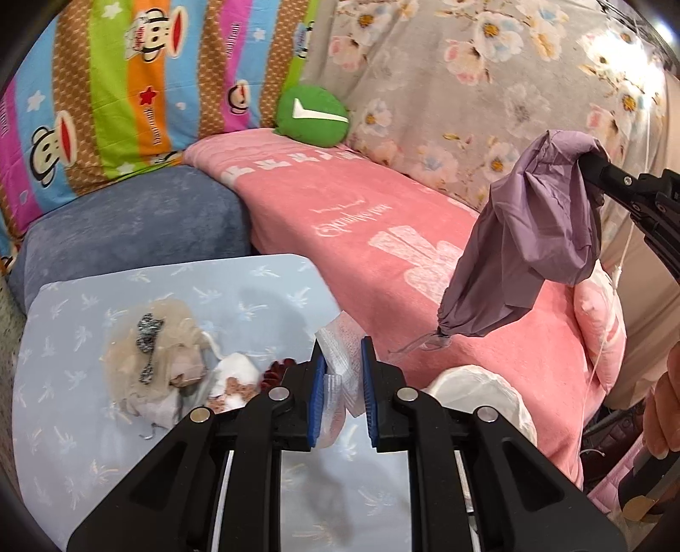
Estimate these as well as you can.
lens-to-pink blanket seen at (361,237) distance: 0.574 m
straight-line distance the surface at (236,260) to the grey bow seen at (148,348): 0.275 m
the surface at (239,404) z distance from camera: 0.275 m
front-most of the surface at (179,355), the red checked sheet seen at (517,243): no red checked sheet in this image
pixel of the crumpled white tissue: (340,361)
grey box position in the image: not in this picture
